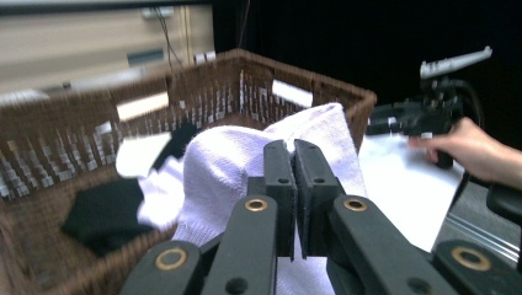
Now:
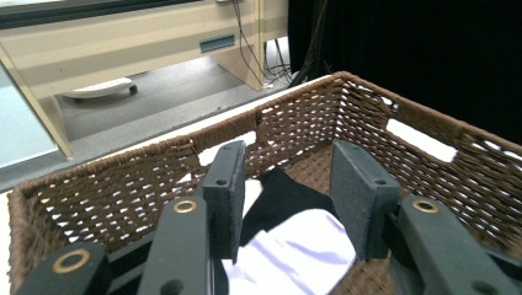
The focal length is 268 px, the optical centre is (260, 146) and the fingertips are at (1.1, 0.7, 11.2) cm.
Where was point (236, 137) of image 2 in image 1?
[150, 94]
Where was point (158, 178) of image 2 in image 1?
[80, 126]
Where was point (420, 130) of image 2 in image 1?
[291, 85]
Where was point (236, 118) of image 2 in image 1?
[148, 78]
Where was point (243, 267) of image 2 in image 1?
[156, 184]
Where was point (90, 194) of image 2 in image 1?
[15, 134]
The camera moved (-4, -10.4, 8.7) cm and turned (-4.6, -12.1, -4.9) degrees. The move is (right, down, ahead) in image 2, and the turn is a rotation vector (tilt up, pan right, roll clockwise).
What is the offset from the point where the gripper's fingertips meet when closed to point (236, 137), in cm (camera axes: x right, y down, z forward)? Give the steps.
Match in image 1: (150, 94)
Lens distortion: small
Corrected for the turn = (150, 94) rotated by (4.6, 12.1, 4.9) degrees = (216, 68)
Disparity in y = 68 − 137 = -69 px
Pixels from centre = 68 − 146 = -78 px
Depth = (focal length × move down − pixels from centre × move ahead) / disparity = (268 × (-10.4) − (-78) × 8.7) / (-69) = (-2787.2 − (-678.6)) / (-69) = -2108.6 / (-69) = 30.6 cm
Right of the camera ≈ -2.6 cm
Down from the camera ≈ -1.1 cm
From the fingertips = (right, down, depth) − fingertips = (-2.6, -1.1, 30.6) − (1.1, 0.7, 11.2) = (-3.7, -1.8, 19.4) cm
If I closed now, would that point be between the fingertips? no
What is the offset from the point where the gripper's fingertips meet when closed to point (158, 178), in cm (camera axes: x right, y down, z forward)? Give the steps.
Match in image 1: (80, 126)
Lens distortion: small
Corrected for the turn = (80, 126) rotated by (4.6, 12.1, 4.9) degrees = (154, 96)
Disparity in y = 96 − 178 = -82 px
Pixels from centre = 96 − 146 = -50 px
Depth = (focal length × move down − pixels from centre × move ahead) / disparity = (268 × (-10.4) − (-50) × 8.7) / (-82) = (-2787.2 − (-435)) / (-82) = -2352.2 / (-82) = 28.7 cm
Right of the camera = (x − centre x) × depth / focal length = (158 − 260) × 28.7 / 268 = -10.9 cm
Down from the camera = (y − centre y) × depth / focal length = (178 − 146) × 28.7 / 268 = 3.4 cm
From the fingertips = (right, down, depth) − fingertips = (-10.9, 3.4, 28.7) − (1.1, 0.7, 11.2) = (-12.0, 2.7, 17.5) cm
If I closed now, would that point be between the fingertips? no
